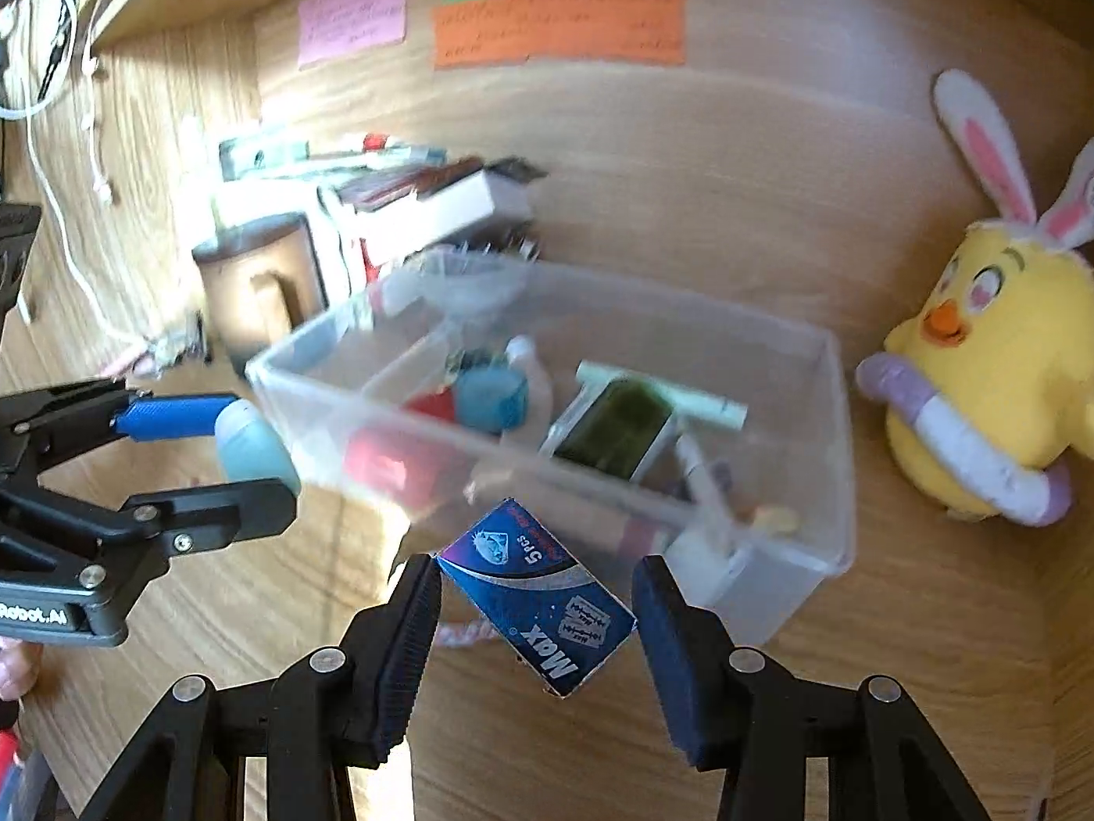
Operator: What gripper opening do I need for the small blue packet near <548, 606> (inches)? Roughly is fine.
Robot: Around 1 inch across.
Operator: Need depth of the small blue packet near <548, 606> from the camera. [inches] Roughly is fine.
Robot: That's 4 inches.
